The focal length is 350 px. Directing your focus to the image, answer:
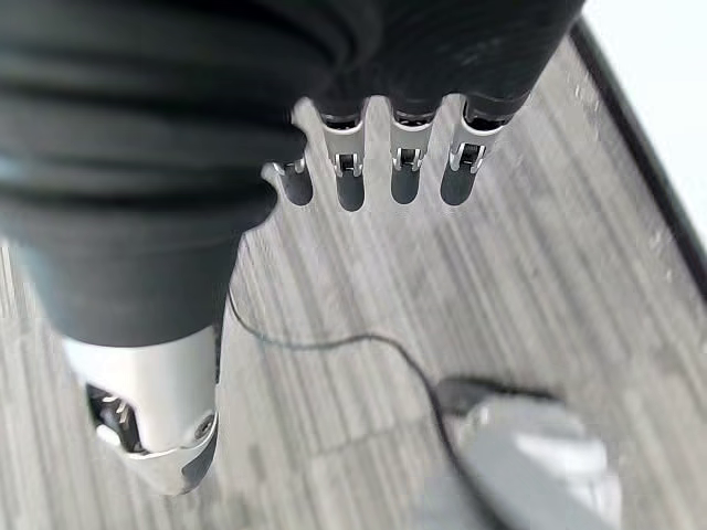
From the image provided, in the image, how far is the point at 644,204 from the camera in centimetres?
51.4

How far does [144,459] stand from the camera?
0.07 metres

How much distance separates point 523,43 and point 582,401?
1.989 feet

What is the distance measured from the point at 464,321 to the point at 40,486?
1.10 m

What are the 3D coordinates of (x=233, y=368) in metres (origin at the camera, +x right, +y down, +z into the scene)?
(-0.209, 0.179, 0.717)

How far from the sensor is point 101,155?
1.59 inches

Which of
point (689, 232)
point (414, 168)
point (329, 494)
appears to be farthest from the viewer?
point (329, 494)

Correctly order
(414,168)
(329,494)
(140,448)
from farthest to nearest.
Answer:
(329,494) → (414,168) → (140,448)

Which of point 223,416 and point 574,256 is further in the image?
point 223,416

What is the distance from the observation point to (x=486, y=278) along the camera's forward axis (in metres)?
0.57

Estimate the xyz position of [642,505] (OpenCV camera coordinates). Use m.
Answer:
(0.429, 0.315, 0.481)

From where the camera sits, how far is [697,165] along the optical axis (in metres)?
0.49

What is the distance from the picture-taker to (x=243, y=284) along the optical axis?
727 millimetres

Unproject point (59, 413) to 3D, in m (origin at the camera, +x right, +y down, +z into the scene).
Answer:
(-0.685, 0.330, 0.870)

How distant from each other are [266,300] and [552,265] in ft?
1.66

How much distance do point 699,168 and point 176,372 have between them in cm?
71.7

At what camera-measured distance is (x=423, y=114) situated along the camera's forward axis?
11.1 cm

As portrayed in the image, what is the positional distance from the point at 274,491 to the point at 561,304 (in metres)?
0.60

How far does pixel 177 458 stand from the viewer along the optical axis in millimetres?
78

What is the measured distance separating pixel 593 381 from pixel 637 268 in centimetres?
17.6

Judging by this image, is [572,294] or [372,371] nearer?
[572,294]

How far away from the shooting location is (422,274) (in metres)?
0.61
